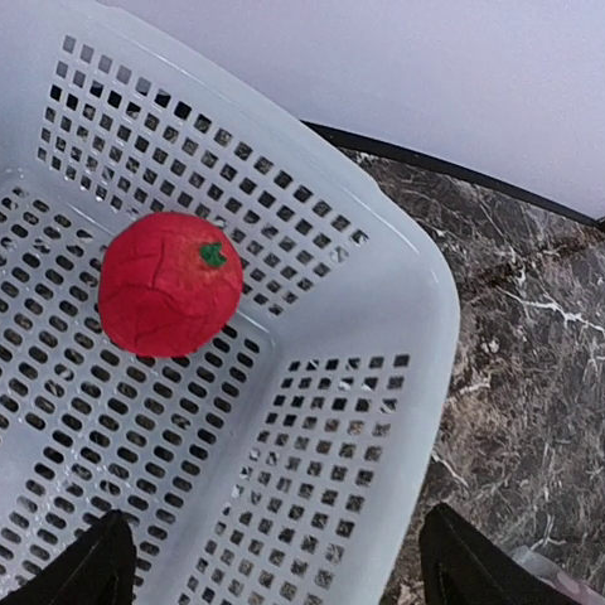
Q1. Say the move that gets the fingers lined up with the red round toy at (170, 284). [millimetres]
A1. left by 41; up by 28

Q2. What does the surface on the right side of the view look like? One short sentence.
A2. It's a dark, marble-patterned surface with pale veins.

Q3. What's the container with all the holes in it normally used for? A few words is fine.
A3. Holding or storing items

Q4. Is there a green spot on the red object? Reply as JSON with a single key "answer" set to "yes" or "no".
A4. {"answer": "yes"}

